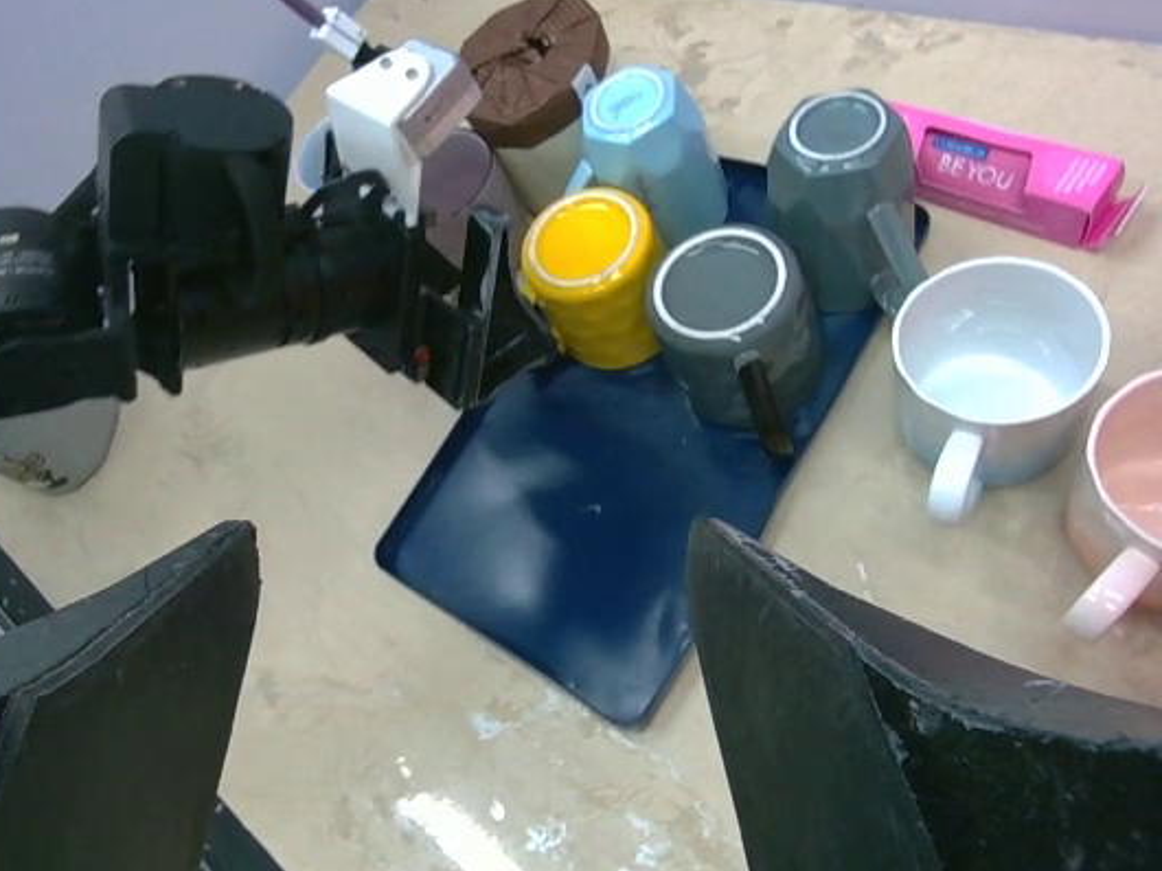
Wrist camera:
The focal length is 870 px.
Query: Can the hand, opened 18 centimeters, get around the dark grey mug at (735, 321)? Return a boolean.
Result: True
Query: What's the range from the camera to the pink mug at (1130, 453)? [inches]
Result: 15.8
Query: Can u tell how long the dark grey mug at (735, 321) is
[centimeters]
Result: 13.0
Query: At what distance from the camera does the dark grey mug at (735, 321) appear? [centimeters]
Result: 44.9
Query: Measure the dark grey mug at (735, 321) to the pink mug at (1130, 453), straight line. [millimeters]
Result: 191
